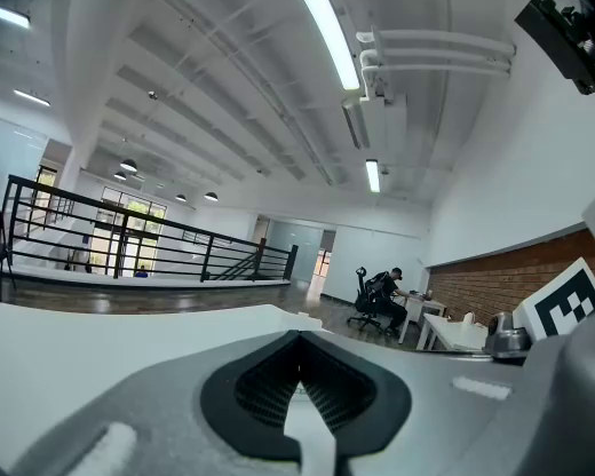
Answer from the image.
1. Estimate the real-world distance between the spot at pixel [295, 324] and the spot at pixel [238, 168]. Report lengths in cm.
roughly 639.7 cm
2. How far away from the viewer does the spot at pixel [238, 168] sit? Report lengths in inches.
226.5 in.
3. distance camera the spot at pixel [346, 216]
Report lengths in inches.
It's 189.1 in away.
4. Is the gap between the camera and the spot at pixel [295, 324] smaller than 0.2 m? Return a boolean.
False
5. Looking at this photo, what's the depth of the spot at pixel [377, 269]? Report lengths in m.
I'd say 4.159 m.
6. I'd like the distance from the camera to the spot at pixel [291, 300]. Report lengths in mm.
Around 3497 mm.
